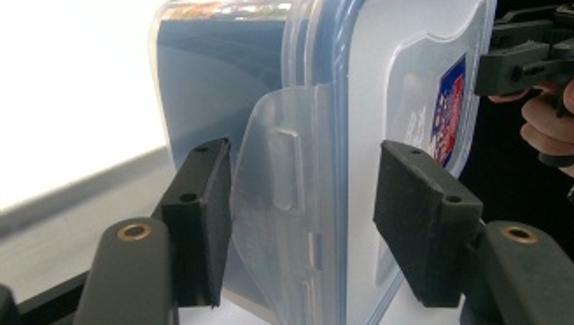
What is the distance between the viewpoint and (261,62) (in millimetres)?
112

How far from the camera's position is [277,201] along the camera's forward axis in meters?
0.13

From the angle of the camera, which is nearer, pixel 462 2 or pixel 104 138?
pixel 462 2

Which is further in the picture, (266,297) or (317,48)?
(266,297)

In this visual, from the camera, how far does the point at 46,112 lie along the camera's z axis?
366mm

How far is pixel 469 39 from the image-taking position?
0.22 meters

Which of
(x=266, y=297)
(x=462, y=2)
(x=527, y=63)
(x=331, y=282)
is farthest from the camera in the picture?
(x=527, y=63)

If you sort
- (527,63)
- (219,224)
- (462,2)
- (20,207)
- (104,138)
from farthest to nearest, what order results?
(104,138) > (20,207) > (527,63) > (462,2) > (219,224)

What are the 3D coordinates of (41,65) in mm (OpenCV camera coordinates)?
(-259, -102, 395)

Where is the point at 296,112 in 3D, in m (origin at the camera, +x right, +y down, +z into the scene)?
(0.003, -0.014, 0.107)

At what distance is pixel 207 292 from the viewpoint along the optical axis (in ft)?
0.28

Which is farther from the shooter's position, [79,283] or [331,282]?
[331,282]

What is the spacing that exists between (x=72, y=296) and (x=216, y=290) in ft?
0.10

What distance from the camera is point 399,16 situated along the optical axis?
138 mm

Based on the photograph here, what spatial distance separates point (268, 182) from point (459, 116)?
0.17 metres

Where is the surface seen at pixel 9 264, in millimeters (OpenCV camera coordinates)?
(-201, 74, 264)

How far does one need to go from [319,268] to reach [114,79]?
0.40 m

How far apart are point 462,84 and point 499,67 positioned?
21 millimetres

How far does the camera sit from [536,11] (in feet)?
0.93

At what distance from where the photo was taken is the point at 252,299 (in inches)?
6.54

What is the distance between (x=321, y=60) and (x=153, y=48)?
0.265 feet

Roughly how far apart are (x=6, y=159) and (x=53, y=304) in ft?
1.04

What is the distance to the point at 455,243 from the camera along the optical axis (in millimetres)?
82
